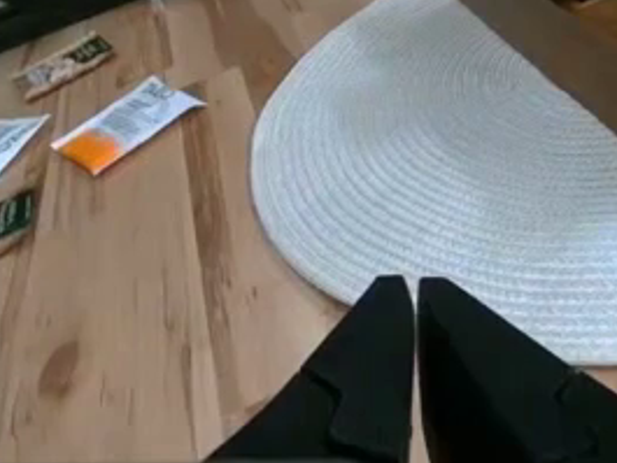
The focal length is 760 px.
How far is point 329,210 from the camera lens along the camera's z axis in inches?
13.47

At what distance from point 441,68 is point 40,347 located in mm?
240

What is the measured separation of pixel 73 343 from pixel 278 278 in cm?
9.3

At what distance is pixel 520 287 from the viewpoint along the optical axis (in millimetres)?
271

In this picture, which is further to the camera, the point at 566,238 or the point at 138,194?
the point at 138,194

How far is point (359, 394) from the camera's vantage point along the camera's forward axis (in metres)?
0.071

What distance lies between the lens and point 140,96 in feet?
1.626

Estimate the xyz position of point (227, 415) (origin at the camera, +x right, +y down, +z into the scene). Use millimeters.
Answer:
(-28, 64, 274)

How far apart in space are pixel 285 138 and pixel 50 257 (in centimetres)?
13.3

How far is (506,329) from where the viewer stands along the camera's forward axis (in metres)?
0.087

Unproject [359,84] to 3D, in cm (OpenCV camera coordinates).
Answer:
(2.9, -8.2, 41.9)

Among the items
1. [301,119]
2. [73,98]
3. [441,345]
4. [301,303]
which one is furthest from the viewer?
[73,98]

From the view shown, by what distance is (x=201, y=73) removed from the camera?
19.75 inches

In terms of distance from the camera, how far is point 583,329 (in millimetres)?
248

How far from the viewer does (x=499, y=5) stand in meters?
0.395

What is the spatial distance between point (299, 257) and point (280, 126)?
4.42 inches

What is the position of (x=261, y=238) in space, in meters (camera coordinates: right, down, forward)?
(-0.020, 0.003, 0.346)

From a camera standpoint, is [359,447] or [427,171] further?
[427,171]

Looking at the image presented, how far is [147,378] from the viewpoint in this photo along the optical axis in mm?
303

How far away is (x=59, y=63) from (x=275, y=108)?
0.809 feet

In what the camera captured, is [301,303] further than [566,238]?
Yes

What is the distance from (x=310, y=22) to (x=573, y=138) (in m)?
0.241

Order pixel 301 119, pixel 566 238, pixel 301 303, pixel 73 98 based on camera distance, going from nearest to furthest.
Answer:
pixel 566 238 < pixel 301 303 < pixel 301 119 < pixel 73 98
